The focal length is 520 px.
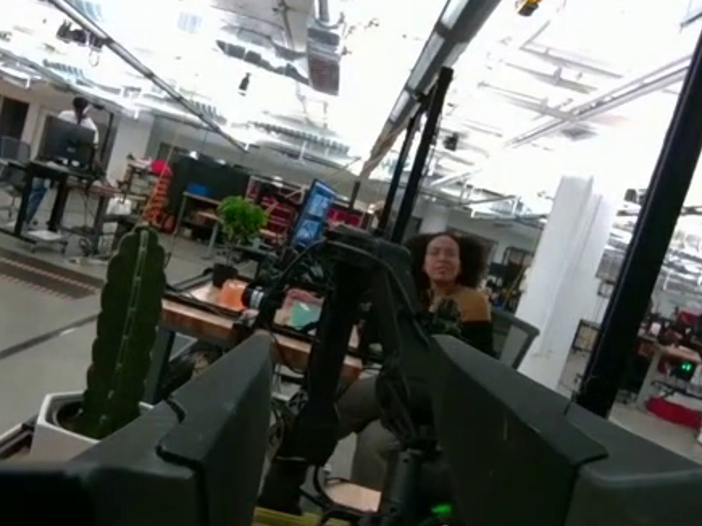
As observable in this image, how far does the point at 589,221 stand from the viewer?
16.784ft

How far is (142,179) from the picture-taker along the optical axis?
5581 millimetres

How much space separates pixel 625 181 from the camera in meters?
5.026

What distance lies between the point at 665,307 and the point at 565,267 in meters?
1.475

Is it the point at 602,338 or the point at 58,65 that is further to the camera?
the point at 58,65

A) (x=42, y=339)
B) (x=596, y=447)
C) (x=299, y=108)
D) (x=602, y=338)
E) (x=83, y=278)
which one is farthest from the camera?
(x=299, y=108)

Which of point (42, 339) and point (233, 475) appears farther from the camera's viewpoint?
point (42, 339)

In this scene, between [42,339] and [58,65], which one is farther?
[58,65]

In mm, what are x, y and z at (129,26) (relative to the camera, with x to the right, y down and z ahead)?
(-2303, -2461, 5279)

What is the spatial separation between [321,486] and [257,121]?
5.269 metres

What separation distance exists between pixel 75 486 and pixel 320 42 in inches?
197.68

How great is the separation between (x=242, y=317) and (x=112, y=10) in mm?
4847

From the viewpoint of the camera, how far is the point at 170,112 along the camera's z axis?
5.545 m

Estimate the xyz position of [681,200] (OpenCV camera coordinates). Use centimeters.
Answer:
(41.8, -7.8, 69.2)

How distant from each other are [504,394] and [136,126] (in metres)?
6.170

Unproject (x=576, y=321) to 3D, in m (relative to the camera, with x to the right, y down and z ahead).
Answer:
(2.184, 0.575, 5.234)

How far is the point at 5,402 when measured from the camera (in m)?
2.449

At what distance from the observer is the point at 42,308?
392.5 centimetres

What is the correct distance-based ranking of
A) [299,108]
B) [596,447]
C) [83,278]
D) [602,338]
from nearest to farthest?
[596,447]
[602,338]
[83,278]
[299,108]

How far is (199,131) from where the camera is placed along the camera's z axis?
5617 mm

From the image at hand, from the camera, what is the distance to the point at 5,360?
288.3cm

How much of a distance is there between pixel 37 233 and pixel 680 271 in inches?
271.49

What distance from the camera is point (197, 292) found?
2.163 metres
